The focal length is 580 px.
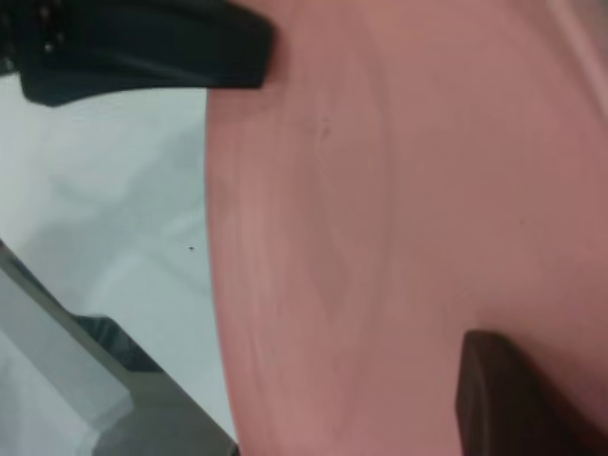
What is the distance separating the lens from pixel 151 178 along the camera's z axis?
502 millimetres

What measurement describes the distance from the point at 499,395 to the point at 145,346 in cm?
39.5

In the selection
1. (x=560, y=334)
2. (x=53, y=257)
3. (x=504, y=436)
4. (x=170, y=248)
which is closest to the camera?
(x=504, y=436)

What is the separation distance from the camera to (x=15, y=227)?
59.5 cm

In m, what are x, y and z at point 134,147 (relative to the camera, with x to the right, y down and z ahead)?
(-0.149, -0.077, 0.525)

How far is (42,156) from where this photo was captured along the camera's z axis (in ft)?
1.97

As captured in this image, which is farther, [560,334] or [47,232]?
[47,232]

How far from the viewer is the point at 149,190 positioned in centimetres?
50.0

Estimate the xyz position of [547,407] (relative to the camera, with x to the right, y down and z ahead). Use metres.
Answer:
(0.041, 0.029, 0.097)

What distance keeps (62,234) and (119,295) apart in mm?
110

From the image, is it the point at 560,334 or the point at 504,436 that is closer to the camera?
the point at 504,436

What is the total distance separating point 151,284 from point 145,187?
0.09 m

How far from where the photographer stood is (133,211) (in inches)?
19.85

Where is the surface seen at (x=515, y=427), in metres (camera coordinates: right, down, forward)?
(0.033, 0.030, 0.090)

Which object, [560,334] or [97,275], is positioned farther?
[97,275]

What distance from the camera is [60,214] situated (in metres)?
0.56

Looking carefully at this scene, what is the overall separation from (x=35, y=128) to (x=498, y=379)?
2.039 ft

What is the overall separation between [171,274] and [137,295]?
0.04 m

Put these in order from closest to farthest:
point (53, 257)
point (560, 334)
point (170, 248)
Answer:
point (560, 334) < point (170, 248) < point (53, 257)

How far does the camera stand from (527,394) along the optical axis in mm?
98

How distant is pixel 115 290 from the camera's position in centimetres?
49.1

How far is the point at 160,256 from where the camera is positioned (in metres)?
0.47

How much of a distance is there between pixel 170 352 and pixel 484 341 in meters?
0.36
